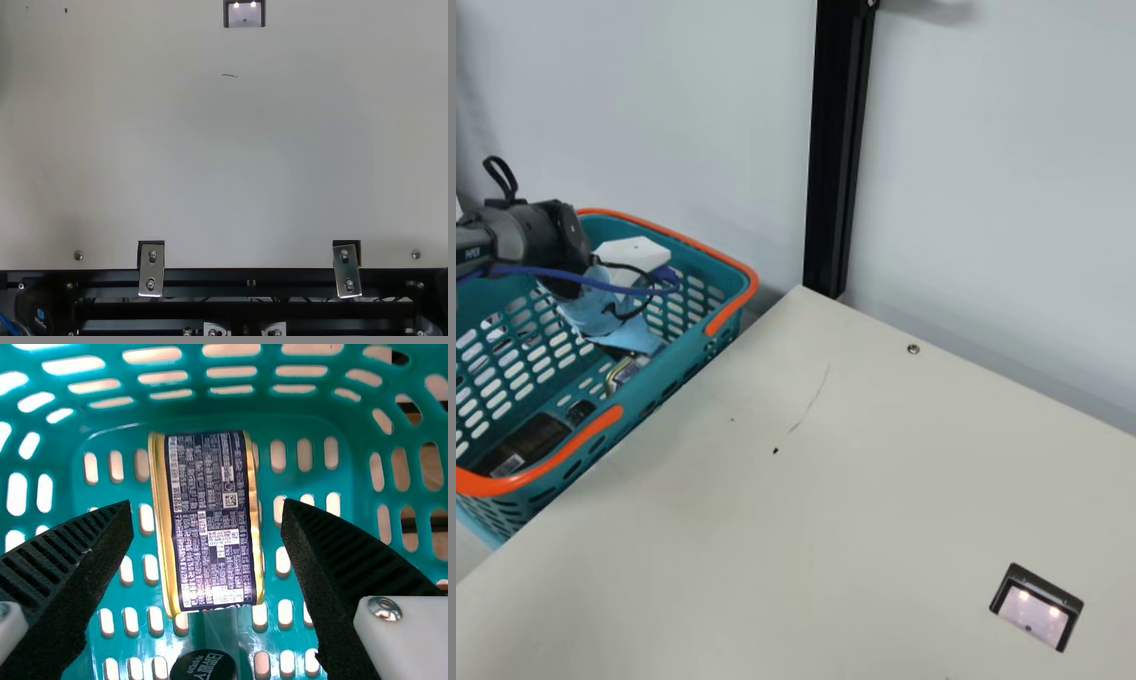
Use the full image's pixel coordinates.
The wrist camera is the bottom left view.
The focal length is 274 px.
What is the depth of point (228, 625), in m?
0.193
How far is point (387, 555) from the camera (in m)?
0.091
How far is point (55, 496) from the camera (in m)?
0.177
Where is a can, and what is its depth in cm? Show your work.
Position in the image: (210, 527)
Endpoints: (199, 434), (216, 608)
Size in pixels = sqrt((216 - 199)^2 + (608 - 434)^2) = 175 px
Physical size: about 9.1 cm
Distance = focal length * physical size / size in pixels = 274 * 9.1 / 175 = 14.2 cm
